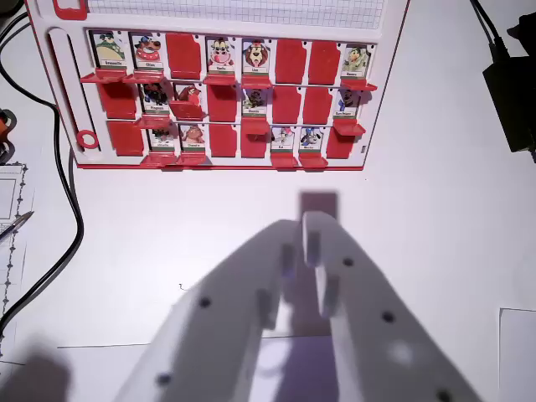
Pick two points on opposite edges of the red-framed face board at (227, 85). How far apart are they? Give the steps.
Real size ≈ 30.0 cm
Edges: (52, 85), (384, 85)
Apparent size = 384 - 52 = 332 px
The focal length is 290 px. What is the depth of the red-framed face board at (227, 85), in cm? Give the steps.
Distance = focal length · real size / apparent size = 290 · 30.0 / 332 = 26.2 cm
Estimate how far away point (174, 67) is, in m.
0.256
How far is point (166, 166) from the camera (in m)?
0.320
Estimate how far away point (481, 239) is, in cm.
33.7
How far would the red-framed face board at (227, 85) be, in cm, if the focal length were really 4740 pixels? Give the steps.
Distance = focal length · real size / apparent size = 4740 · 30.0 / 332 = 428.3 cm
